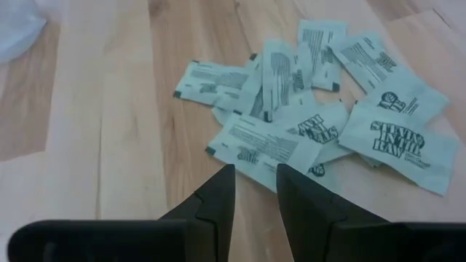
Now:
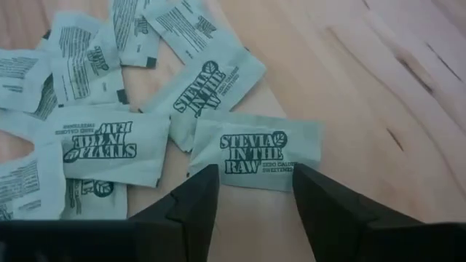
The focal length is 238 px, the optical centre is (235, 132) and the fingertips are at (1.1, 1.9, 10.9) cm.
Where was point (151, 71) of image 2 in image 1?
[335, 94]
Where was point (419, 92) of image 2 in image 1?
out of view
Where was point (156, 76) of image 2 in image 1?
[339, 98]
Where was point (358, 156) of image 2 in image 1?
out of view
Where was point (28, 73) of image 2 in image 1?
[243, 85]
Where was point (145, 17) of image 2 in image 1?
[331, 49]
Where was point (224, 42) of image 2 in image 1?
[404, 77]
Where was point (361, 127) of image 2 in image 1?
out of view
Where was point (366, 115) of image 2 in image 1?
out of view
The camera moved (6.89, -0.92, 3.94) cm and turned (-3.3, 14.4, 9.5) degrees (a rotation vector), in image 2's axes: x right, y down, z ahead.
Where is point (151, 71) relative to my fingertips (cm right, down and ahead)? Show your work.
Match in image 1: (335, 94)
Lens distortion: small
Corrected for the turn = (335, 94) rotated by (3.3, -14.4, -9.5) degrees = (263, 72)
Shift in x = 263 - 151 = 112 px
Pixels from centre = 263 - 235 = 28 px
Depth = (focal length * move right - pixels from centre * move ahead) / shift = (238 * 6.89 - 28 * 3.94) / 112 = (1639.82 - 110.32) / 112 = 1529.5 / 112 = 13.7 cm
Right of the camera = (x - centre x) * depth / focal length = (151 - 235) * 13.7 / 238 = -4.8 cm
Down from the camera = (y - centre y) * depth / focal length = (71 - 132) * 13.7 / 238 = -3.5 cm
Offset = (right, down, depth) - fingertips = (-4.8, -3.5, 13.7) - (1.1, 1.9, 10.9) = (-5.9, -5.4, 2.8) cm
Between the fingers? no
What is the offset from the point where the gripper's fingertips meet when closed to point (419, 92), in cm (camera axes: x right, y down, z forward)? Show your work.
Match in image 1: out of view, so can't triangulate
Depth: about 13.6 cm
Right of the camera: about 10.7 cm
Down from the camera: about -2.3 cm
Offset = (right, down, depth) - fingertips = (10.7, -2.3, 13.6) - (1.1, 1.9, 10.9) = (9.6, -4.2, 2.7) cm
Between the fingers? no
